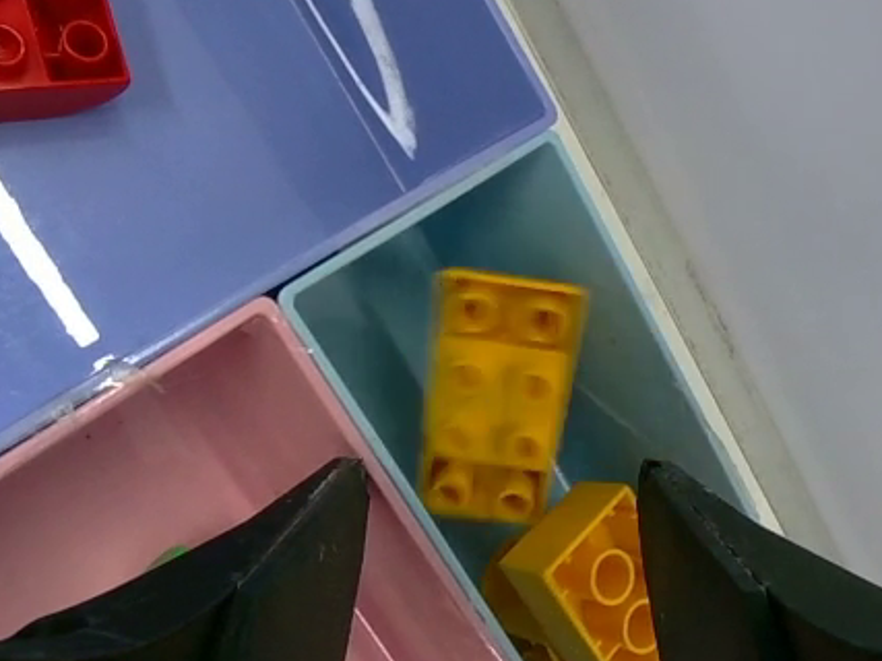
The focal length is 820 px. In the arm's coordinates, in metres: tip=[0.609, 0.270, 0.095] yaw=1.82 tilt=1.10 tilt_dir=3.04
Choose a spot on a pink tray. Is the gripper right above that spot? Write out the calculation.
Pink tray: at (93, 490)
Where the gripper would land: (336, 476)
Gap right in the image: about -0.057 m
Gap up in the image: about -0.003 m
Image right, in the arm's axes = (cos(yaw), sin(yaw)) = (cos(1.82), sin(1.82)) = (-0.247, 0.969)
Image up, in the arm's axes = (-sin(yaw), cos(yaw)) = (-0.969, -0.247)
Move = gap right * image right + gap up * image up = -0.057 * (-0.247, 0.969) + (-0.003) * (-0.969, -0.247) = (0.017, -0.054) m
New position = tip + move = (0.609, 0.270) + (0.017, -0.054) = (0.626, 0.216) m
Length of the move = sqrt(0.017^2 + (-0.054)^2) = 0.057 m
Lined up (within 0.02 m)? 0.057 >= 0.02, so no
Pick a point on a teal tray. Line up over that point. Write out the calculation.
Teal tray: at (372, 345)
Where the gripper would land: (336, 476)
Gap right in the image: about 0.010 m
Gap up in the image: about 0.035 m
Image right, in the arm's axes = (cos(yaw), sin(yaw)) = (cos(1.82), sin(1.82)) = (-0.247, 0.969)
Image up, in the arm's axes = (-sin(yaw), cos(yaw)) = (-0.969, -0.247)
Move = gap right * image right + gap up * image up = 0.010 * (-0.247, 0.969) + 0.035 * (-0.969, -0.247) = (-0.036, 0.001) m
New position = tip + move = (0.609, 0.270) + (-0.036, 0.001) = (0.573, 0.271) m
Length of the move = sqrt((-0.036)^2 + 0.001^2) = 0.036 m
Lined up already (within 0.02 m)? 0.036 >= 0.02, so no
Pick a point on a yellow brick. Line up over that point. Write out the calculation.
Yellow brick: at (502, 391)
Where the gripper would land: (336, 476)
Gap right in the image: about 0.016 m
Gap up in the image: about 0.019 m
Image right, in the arm's axes = (cos(yaw), sin(yaw)) = (cos(1.82), sin(1.82)) = (-0.247, 0.969)
Image up, in the arm's axes = (-sin(yaw), cos(yaw)) = (-0.969, -0.247)
Move = gap right * image right + gap up * image up = 0.016 * (-0.247, 0.969) + 0.019 * (-0.969, -0.247) = (-0.022, 0.011) m
New position = tip + move = (0.609, 0.270) + (-0.022, 0.011) = (0.587, 0.281) m
Length of the move = sqrt((-0.022)^2 + 0.011^2) = 0.025 m
Lined up already (within 0.02 m)? 0.025 >= 0.02, so no
